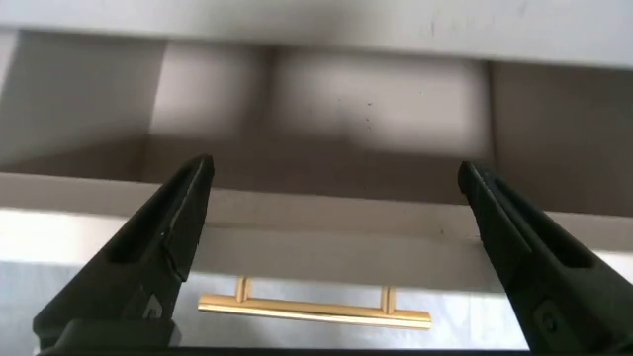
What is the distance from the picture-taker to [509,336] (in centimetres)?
59.3

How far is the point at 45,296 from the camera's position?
61.5 cm

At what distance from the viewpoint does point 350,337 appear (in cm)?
59.7

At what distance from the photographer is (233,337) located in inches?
23.49

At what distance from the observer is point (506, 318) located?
1.974 feet

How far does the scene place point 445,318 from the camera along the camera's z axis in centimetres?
60.1

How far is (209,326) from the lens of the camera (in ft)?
1.966

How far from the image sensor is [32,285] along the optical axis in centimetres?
61.9

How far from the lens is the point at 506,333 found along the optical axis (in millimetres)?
595
